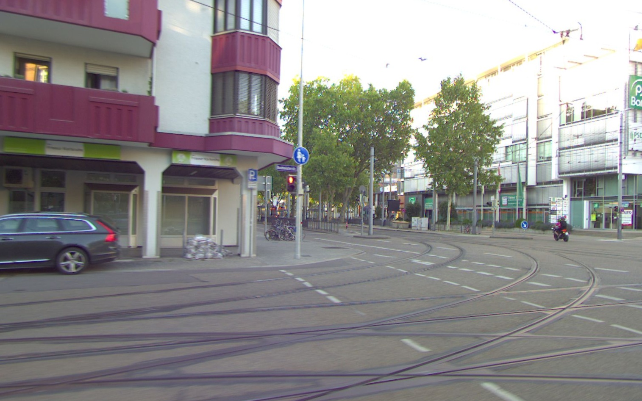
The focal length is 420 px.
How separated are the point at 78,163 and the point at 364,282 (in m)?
12.4

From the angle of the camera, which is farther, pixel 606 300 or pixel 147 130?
pixel 147 130

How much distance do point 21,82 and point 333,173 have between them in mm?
28807

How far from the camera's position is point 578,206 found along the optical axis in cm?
5791

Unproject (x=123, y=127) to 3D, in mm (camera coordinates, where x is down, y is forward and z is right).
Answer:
(-1978, 11506, -5609)

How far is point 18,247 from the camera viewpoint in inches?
367

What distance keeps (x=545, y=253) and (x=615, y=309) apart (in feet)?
37.8

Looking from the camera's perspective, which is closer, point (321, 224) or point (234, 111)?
point (234, 111)

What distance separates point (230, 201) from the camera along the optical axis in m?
18.2

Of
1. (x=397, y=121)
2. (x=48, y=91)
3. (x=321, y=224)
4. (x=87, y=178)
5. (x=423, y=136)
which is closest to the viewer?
(x=48, y=91)

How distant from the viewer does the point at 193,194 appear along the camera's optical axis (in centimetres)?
1836

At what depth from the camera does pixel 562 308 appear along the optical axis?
750 cm

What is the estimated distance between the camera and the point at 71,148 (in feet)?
38.9

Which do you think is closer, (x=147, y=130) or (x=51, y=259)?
(x=51, y=259)

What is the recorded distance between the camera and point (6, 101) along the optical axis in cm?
1018

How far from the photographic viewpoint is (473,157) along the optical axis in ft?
135

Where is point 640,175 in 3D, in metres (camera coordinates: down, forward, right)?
(-2.82, 52.28, 37.93)

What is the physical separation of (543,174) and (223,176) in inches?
2297

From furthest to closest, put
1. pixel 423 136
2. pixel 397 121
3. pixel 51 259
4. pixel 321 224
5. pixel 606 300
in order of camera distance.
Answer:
pixel 397 121
pixel 423 136
pixel 321 224
pixel 51 259
pixel 606 300

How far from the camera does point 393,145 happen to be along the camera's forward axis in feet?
194

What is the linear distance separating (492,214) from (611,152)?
22828 millimetres

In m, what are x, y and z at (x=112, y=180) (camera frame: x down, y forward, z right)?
(-0.76, 15.90, -8.18)

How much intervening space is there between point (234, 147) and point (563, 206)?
4955 centimetres
